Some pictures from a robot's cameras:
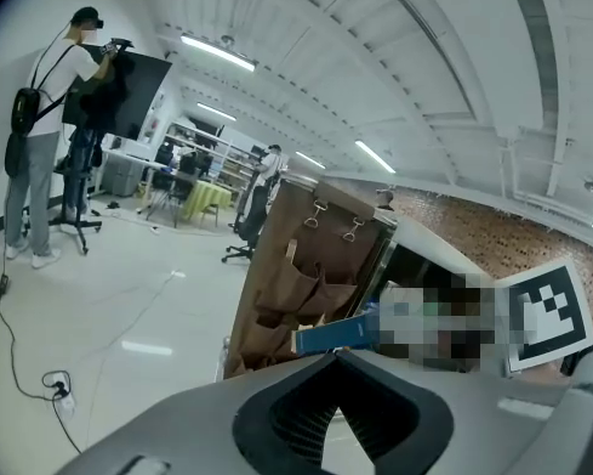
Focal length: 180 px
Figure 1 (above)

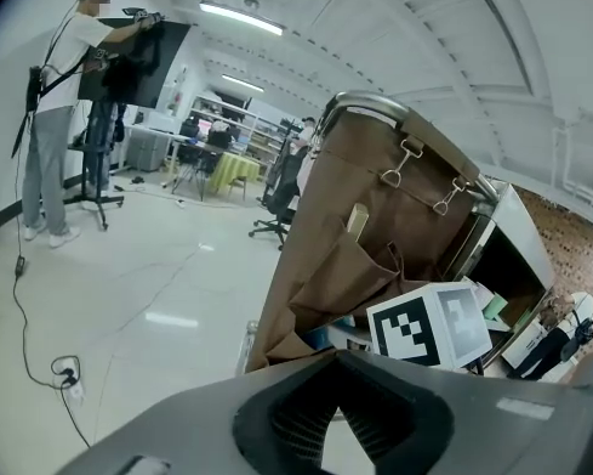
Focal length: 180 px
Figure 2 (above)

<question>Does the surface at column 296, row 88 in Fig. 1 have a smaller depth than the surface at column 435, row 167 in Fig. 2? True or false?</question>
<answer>False.</answer>
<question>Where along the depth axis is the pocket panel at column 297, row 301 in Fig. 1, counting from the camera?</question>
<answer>0.43 m.</answer>
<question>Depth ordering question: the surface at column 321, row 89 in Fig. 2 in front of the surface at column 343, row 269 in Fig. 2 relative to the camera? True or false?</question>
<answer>False.</answer>
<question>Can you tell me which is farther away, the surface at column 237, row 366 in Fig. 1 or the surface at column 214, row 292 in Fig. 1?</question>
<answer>The surface at column 214, row 292 in Fig. 1.</answer>
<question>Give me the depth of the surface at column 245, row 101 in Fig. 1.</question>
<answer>3.68 m.</answer>
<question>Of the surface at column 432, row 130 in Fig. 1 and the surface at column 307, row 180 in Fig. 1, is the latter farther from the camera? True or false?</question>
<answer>False.</answer>
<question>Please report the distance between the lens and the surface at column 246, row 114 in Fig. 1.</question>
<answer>4.13 m.</answer>
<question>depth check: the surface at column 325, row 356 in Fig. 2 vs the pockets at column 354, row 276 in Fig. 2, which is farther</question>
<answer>The pockets at column 354, row 276 in Fig. 2.</answer>
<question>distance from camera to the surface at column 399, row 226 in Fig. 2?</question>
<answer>0.24 m.</answer>
